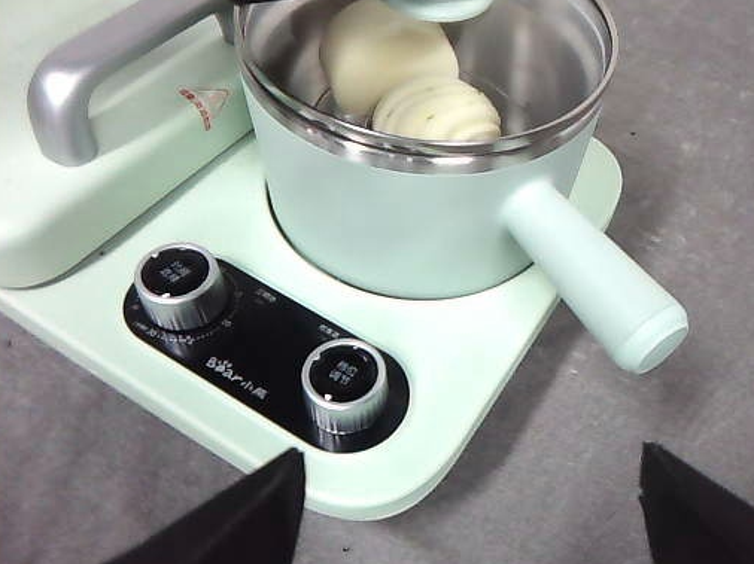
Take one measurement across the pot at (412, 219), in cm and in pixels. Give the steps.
Physical size ~ 13.9 cm
Opposite edges: (281, 227), (583, 156)
Apparent size = sqrt((583 - 281)**2 + (227 - 156)**2) = 310 px
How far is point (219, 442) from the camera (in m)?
0.261
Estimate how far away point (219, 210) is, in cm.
32.6
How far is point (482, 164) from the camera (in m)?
0.246
